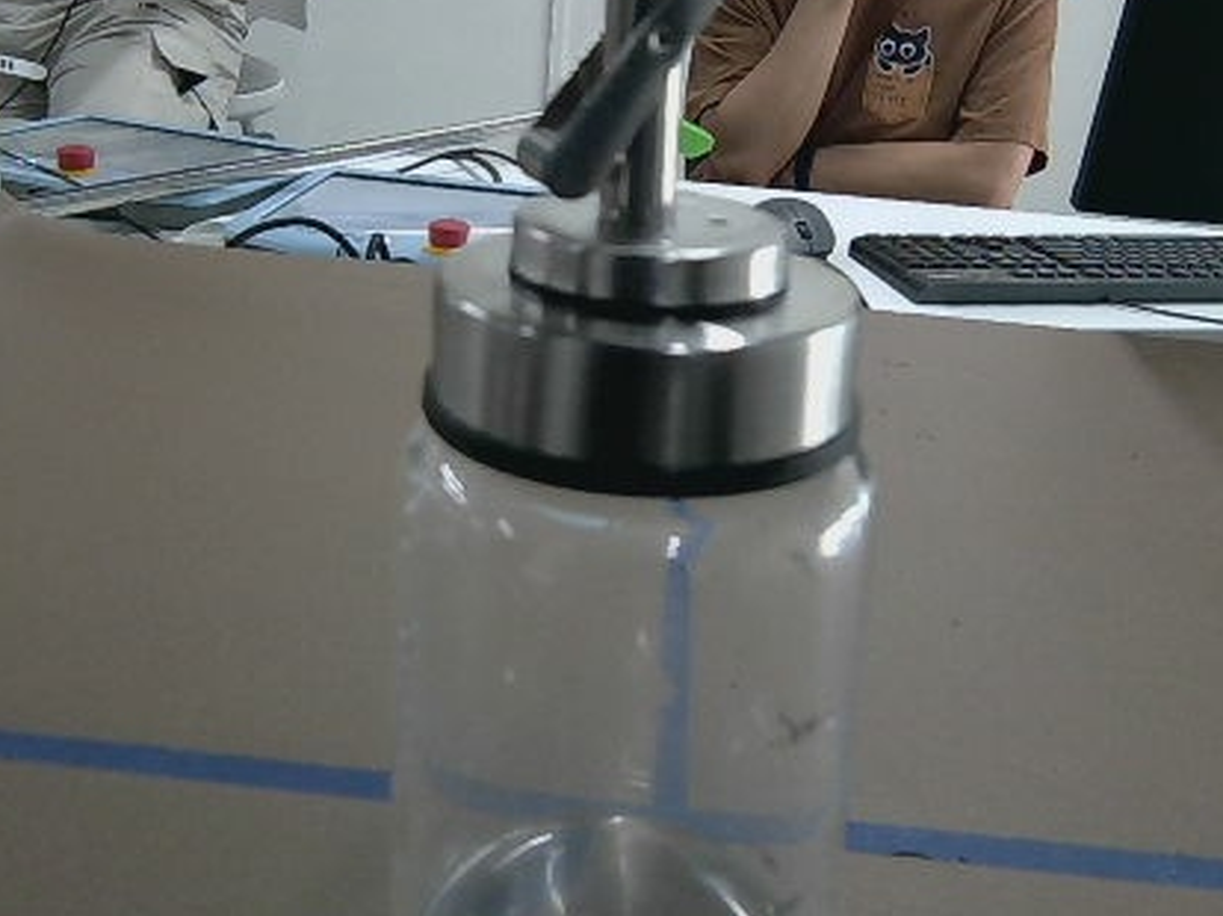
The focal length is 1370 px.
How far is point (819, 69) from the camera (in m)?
1.556
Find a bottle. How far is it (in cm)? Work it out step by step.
Position in the image: (633, 556)
Edge pixels: (414, 428), (857, 435)
Apparent span = √((857 - 414)² + (435 - 428)²) = 443 px
True span ≈ 5.1 cm
Depth = focal length · true span / apparent span = 1370 · 5.1 / 443 = 15.8 cm
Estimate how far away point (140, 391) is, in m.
0.523
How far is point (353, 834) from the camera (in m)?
0.304
